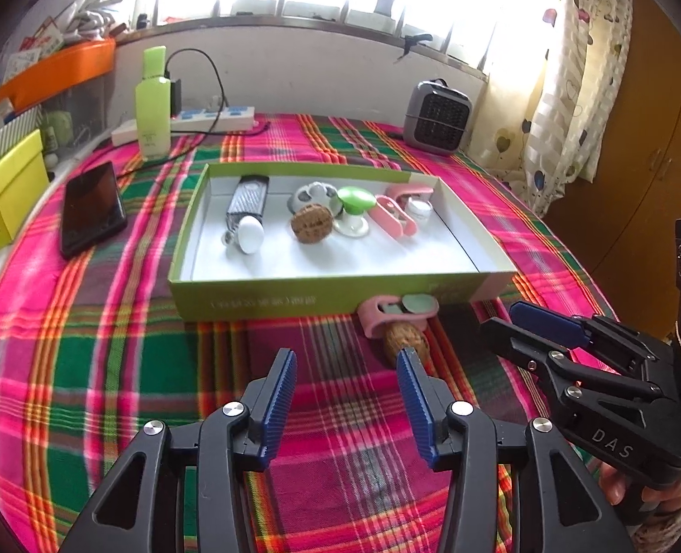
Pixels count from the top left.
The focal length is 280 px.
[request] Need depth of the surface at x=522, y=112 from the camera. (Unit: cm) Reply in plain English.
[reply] Relative to the camera, the surface at x=522, y=112 sits at a depth of 54.5 cm.
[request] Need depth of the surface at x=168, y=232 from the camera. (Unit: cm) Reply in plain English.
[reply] Relative to the camera, the surface at x=168, y=232 sits at a depth of 19.8 cm.
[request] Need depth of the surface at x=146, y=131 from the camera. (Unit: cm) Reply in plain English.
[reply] Relative to the camera, the surface at x=146, y=131 sits at a depth of 25.1 cm.
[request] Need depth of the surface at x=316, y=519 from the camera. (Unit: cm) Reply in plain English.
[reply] Relative to the camera, the surface at x=316, y=519 sits at a depth of 9.1 cm.
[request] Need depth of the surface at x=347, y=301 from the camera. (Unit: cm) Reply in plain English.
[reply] Relative to the camera, the surface at x=347, y=301 sits at a depth of 16.3 cm.
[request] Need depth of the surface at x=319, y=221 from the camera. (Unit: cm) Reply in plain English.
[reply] Relative to the camera, the surface at x=319, y=221 sits at a depth of 20.2 cm.
